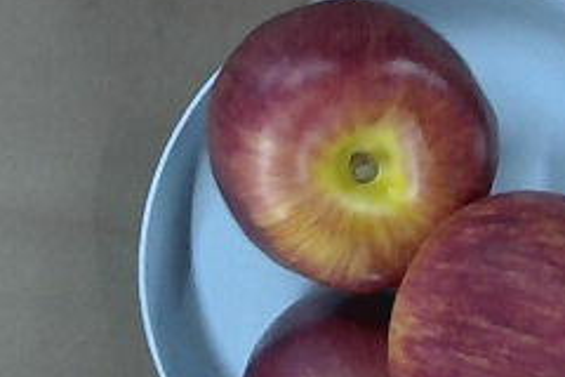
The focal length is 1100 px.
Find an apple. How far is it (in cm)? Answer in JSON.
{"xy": [354, 128], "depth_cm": 26.9}
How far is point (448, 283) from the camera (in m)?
0.24
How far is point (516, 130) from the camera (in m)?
0.34
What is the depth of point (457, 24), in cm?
32.4
